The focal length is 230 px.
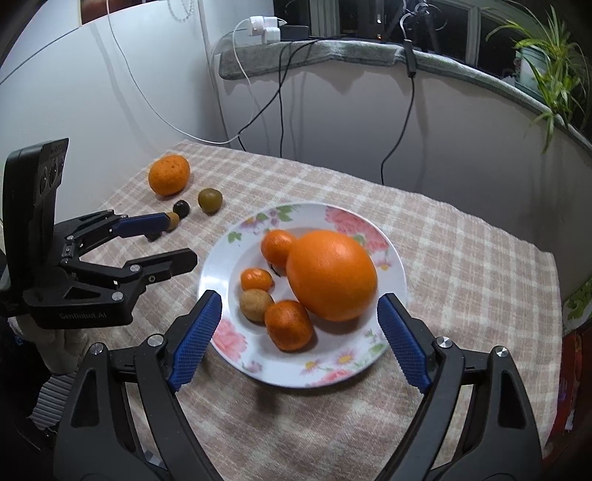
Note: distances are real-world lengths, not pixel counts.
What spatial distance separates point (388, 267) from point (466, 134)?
321 mm

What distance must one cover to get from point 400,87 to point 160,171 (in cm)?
42.5

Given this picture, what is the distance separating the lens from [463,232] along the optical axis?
240 millimetres

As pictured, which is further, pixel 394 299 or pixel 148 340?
pixel 394 299

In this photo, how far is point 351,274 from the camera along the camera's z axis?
0.148 metres

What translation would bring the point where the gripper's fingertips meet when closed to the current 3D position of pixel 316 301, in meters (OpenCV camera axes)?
(0.012, 0.011, 0.024)

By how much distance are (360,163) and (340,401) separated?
449 millimetres

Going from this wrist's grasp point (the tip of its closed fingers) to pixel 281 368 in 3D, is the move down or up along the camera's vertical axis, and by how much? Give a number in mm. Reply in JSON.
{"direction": "down", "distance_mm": 59}

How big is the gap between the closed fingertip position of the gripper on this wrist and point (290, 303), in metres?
0.037

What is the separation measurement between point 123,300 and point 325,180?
29.0 centimetres

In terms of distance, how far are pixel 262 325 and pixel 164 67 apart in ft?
1.848

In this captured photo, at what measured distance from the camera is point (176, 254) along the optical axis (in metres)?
0.141

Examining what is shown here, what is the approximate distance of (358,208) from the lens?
0.280 meters

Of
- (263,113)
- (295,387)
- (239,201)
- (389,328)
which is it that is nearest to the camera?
(389,328)

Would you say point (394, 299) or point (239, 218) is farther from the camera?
point (239, 218)

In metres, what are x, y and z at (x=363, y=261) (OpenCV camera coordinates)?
(0.046, 0.019, 0.154)

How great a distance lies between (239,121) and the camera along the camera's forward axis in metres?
0.558

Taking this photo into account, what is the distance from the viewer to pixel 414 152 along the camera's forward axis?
15.22 inches

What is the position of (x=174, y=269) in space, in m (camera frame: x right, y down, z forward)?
(-0.087, 0.025, 0.144)

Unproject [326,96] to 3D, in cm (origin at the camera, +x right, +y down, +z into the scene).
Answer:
(5.8, -27.7, 39.7)

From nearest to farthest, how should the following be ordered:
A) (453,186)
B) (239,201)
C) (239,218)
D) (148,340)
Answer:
1. (148,340)
2. (239,218)
3. (239,201)
4. (453,186)

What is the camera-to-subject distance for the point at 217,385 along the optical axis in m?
0.151

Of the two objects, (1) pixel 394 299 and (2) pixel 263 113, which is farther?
(2) pixel 263 113

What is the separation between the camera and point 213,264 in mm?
203

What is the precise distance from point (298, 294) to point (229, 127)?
590 mm

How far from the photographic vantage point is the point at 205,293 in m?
0.106

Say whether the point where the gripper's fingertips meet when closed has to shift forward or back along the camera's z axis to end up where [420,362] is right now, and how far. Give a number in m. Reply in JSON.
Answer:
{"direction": "back", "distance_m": 0.065}
